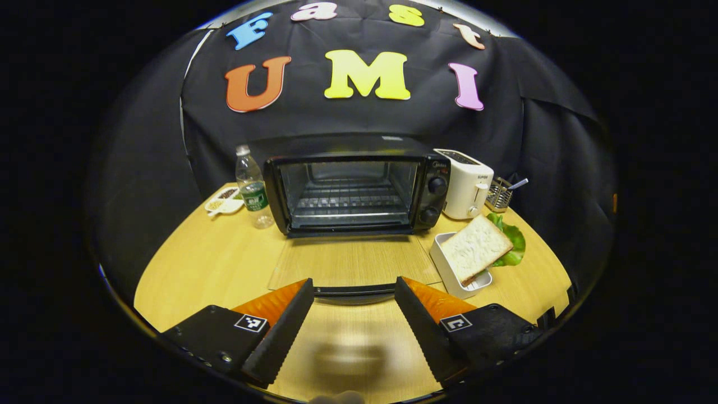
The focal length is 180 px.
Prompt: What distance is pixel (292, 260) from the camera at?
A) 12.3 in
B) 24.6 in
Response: A) 12.3 in

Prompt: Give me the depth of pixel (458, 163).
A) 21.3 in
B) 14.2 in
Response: B) 14.2 in

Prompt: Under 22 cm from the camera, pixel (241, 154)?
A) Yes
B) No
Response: B) No

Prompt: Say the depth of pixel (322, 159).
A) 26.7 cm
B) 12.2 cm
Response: A) 26.7 cm

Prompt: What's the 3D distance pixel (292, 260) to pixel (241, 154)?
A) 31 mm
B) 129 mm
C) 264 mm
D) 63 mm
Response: C) 264 mm

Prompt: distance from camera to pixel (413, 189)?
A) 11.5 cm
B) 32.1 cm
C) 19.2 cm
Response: B) 32.1 cm

